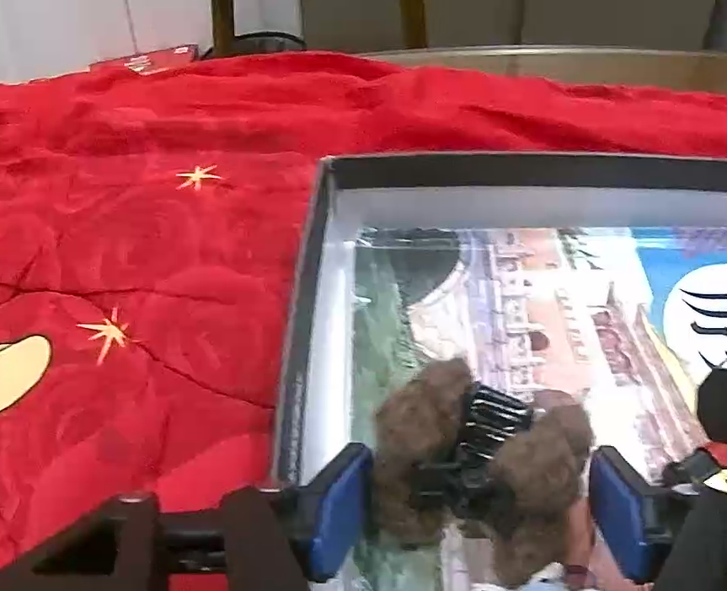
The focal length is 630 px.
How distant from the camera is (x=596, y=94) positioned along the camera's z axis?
317 millimetres

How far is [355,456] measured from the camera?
0.13 metres

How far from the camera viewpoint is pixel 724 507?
0.09m

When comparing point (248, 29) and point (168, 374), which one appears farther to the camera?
point (248, 29)

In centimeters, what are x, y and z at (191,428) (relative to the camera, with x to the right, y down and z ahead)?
(-5.8, 4.3, 20.1)

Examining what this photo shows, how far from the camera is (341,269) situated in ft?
0.74

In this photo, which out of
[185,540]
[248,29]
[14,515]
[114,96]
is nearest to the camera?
[185,540]

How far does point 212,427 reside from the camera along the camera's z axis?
20.1 centimetres

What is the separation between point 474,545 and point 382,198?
0.422ft

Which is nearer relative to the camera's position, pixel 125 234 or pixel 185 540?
pixel 185 540

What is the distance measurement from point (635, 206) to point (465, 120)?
0.311 ft

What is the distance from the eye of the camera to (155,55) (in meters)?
1.55

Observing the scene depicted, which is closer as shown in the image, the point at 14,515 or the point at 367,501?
the point at 367,501

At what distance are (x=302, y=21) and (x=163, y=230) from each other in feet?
3.60

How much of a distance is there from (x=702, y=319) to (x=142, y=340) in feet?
0.68

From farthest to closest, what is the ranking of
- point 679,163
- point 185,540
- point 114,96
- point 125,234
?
point 114,96, point 125,234, point 679,163, point 185,540

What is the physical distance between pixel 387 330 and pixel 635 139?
0.518 feet

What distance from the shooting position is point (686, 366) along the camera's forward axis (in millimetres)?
194

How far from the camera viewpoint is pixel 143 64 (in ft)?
4.93

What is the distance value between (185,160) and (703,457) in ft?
0.84

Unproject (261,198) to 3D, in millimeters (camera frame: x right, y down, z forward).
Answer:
(-45, -42, 270)

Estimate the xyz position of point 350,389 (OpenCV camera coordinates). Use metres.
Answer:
(-0.004, 0.029, 0.198)

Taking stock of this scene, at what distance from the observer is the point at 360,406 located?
0.19m
